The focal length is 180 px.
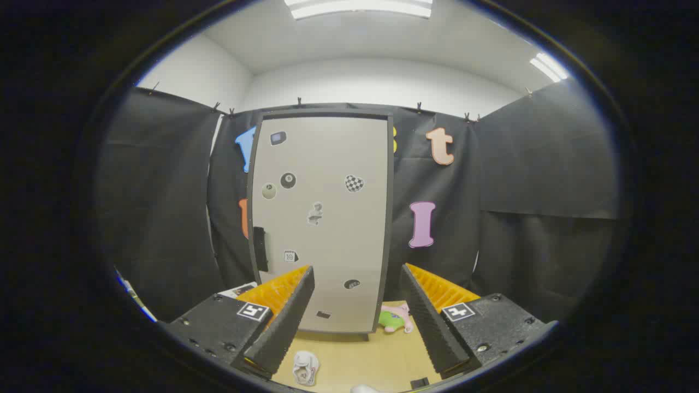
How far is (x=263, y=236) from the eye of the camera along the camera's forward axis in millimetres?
413

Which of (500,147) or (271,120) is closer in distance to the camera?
(271,120)

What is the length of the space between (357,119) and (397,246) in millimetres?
801

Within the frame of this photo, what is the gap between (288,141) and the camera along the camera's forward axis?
1.361 feet

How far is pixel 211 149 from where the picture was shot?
88.5 centimetres

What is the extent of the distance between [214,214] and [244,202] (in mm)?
266

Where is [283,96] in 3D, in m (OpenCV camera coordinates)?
(-0.539, -0.930, 1.039)

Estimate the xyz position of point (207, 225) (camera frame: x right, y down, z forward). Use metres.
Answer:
(-0.951, 0.164, 0.865)

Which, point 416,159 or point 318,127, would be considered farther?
point 416,159

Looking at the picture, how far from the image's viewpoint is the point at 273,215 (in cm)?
41.7

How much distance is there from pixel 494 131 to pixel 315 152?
41.58 inches

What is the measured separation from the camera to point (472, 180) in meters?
0.923

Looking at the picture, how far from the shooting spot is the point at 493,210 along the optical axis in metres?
0.799

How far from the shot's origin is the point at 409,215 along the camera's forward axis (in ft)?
3.189

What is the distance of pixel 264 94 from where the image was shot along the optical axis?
1049mm

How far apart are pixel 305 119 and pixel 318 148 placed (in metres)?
0.110
